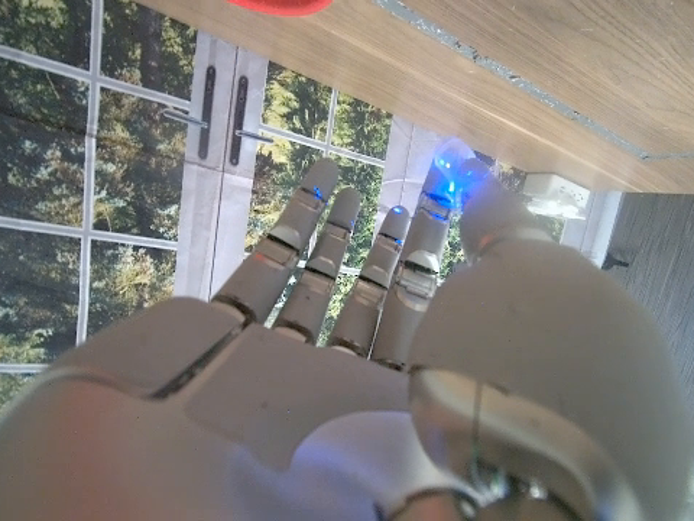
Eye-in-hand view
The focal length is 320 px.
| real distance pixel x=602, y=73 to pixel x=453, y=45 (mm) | 152 |
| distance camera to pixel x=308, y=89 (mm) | 551 |
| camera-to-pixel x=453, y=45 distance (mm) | 347 |
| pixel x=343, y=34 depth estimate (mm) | 388 |
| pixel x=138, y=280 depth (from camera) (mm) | 523 |
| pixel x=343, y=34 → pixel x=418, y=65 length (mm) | 97 |
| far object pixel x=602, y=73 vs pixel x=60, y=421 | pixel x=602, y=73 |
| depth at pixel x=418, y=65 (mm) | 407 |
